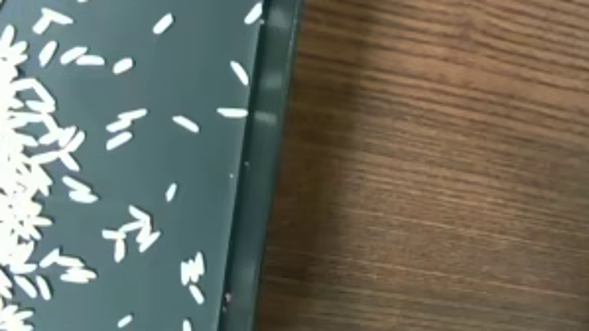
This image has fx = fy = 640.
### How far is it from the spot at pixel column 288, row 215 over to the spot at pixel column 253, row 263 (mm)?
25 mm.

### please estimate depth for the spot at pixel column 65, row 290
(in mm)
184 mm.

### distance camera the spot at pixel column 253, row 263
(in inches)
6.3 in.

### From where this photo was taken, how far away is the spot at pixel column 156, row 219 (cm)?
18.0 cm.

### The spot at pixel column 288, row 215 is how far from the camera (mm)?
182 mm.

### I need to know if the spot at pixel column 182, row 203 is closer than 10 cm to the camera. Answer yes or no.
No.

